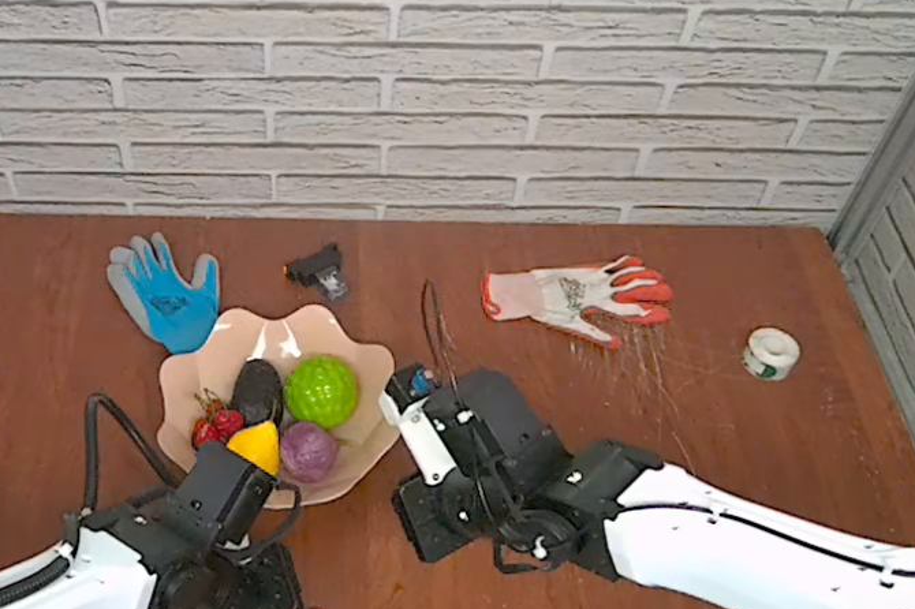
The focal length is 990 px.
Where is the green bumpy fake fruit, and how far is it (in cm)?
(322, 392), 99.4 cm
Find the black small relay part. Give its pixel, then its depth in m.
(324, 269), 1.187 m
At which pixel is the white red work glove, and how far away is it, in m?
(581, 299), 1.177 m
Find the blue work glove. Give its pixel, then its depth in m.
(176, 314), 1.144 m
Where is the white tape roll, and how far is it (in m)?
(772, 352), 1.105 m
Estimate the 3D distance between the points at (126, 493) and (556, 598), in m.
0.45
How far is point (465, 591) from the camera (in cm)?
94.0
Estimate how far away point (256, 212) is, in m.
1.27
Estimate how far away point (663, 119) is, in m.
1.17
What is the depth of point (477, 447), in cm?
68.6
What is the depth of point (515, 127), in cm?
117.8
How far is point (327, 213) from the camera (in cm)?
126.1
